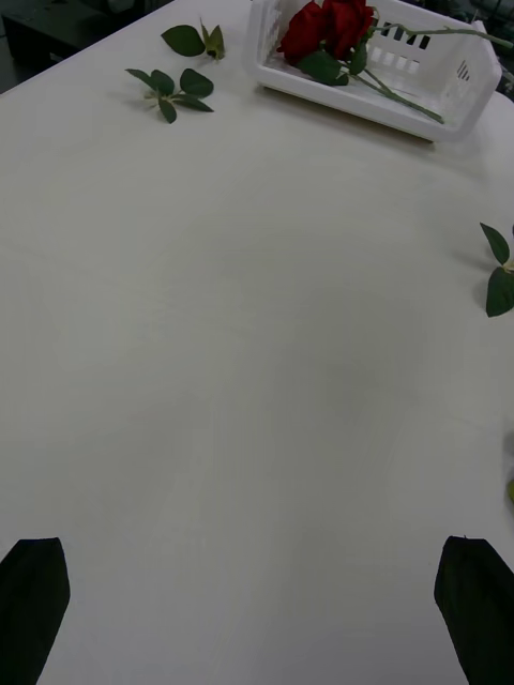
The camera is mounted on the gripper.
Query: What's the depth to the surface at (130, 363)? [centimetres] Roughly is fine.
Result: 33cm or so.
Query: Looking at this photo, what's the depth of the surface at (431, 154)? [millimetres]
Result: 657mm.
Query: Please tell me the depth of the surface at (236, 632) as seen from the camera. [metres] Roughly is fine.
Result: About 0.24m from the camera.
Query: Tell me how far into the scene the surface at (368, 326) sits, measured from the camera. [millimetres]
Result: 408mm or so.
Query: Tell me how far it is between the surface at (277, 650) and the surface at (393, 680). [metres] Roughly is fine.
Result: Just about 0.07m.
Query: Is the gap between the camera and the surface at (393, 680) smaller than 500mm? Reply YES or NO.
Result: YES
